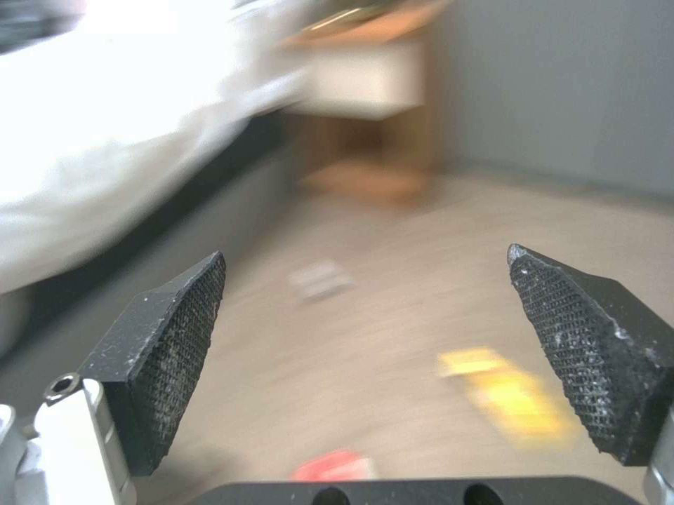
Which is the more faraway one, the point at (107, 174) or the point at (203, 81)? The point at (203, 81)
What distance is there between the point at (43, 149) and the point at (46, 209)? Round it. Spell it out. Seven centimetres
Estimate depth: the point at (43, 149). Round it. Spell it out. Fifty-six centimetres
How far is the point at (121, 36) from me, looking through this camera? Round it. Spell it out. Sixty-four centimetres
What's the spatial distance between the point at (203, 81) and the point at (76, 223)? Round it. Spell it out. Thirty-five centimetres
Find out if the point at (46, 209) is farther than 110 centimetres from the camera No
